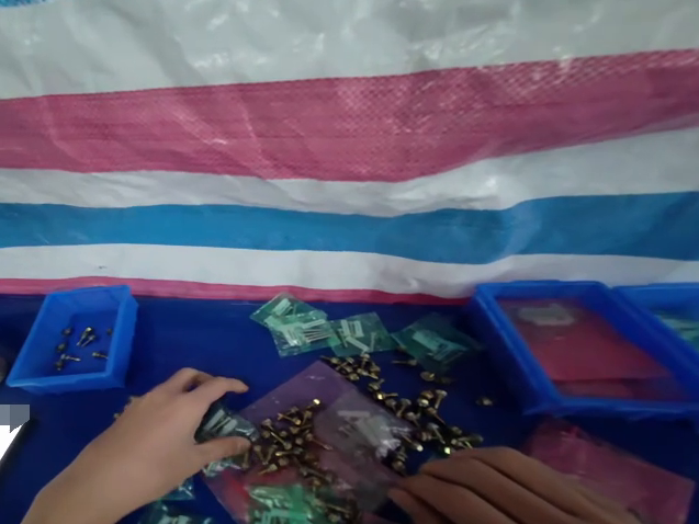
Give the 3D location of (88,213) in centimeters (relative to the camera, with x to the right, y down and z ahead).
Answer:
(-26.6, -7.6, 31.0)

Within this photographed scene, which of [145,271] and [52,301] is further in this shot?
[145,271]

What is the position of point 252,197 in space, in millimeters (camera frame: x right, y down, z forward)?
(-79, -72, 293)

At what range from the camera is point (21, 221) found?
30.3cm

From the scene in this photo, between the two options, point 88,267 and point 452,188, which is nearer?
point 452,188

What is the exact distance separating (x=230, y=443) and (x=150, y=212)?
0.948ft

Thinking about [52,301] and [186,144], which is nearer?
[186,144]

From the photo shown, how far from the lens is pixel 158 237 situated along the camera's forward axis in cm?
34.4

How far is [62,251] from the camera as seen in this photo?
340 mm

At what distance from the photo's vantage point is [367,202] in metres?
0.288

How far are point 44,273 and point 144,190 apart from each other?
0.234 m

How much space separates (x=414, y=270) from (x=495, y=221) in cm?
8.4

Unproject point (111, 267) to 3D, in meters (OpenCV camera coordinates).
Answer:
(-0.282, 0.002, 0.362)

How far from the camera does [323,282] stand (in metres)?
0.407

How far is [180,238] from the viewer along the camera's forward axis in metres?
0.347

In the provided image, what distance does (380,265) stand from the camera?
0.393 meters

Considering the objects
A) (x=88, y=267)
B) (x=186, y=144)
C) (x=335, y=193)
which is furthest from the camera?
(x=88, y=267)

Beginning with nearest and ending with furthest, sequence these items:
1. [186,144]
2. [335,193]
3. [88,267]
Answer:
1. [186,144]
2. [335,193]
3. [88,267]

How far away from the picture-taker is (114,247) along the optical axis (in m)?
0.351

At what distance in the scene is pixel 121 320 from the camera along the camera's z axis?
28.6cm

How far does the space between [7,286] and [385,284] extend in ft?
1.587

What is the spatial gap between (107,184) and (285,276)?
0.218m

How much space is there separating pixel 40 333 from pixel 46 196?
0.187 metres
